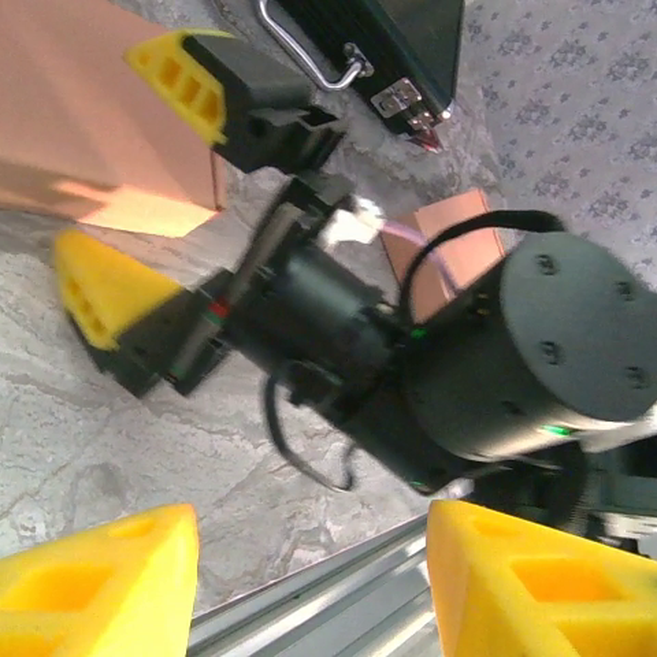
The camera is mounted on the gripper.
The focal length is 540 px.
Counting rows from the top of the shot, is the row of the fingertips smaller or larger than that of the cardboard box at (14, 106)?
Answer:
The row number is larger for the fingertips.
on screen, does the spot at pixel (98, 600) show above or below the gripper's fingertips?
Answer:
In the frame, the spot at pixel (98, 600) is below the gripper's fingertips.
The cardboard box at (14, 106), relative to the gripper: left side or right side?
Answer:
Left, as far as I can tell.
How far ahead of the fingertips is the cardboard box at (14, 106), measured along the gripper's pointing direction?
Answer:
6.8in forward.
